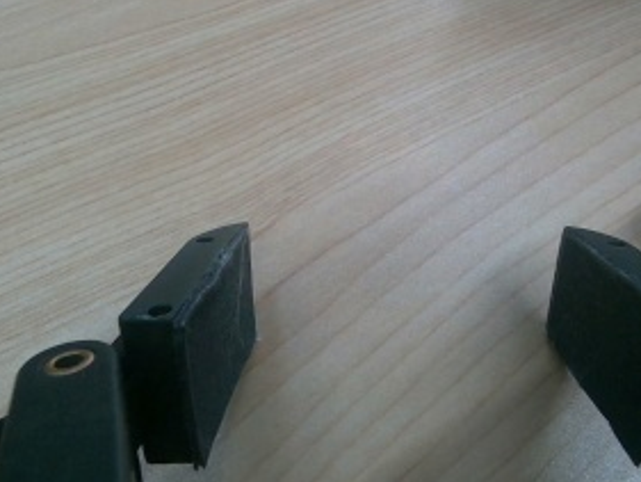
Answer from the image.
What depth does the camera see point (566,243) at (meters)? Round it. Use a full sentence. The z-distance from the camera to point (566,243) is 0.08 meters.
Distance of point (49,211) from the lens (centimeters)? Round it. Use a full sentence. The z-distance from the camera to point (49,211) is 12 centimeters.
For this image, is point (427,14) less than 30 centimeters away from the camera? yep
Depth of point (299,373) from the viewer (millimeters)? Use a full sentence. The camera sees point (299,373) at a depth of 101 millimeters.
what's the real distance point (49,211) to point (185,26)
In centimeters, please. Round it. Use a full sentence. The vector from point (49,211) to point (185,26) has a length of 7 centimeters.
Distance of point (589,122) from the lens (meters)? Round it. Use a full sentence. Point (589,122) appears at a camera distance of 0.13 meters.
